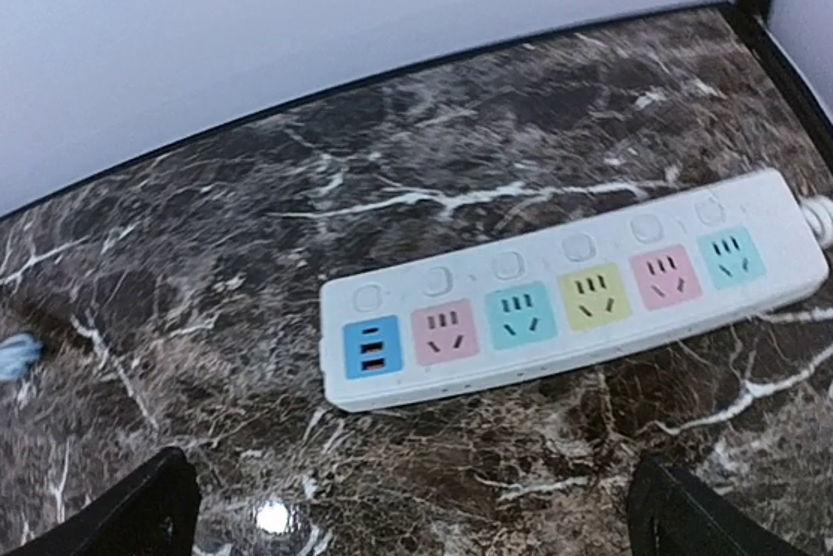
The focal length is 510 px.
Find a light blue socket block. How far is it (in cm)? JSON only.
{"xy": [519, 310], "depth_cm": 27.1}
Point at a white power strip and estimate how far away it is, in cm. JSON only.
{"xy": [628, 280], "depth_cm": 26.1}
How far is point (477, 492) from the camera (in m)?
0.253
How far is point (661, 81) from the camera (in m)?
0.363
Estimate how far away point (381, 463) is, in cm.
27.5
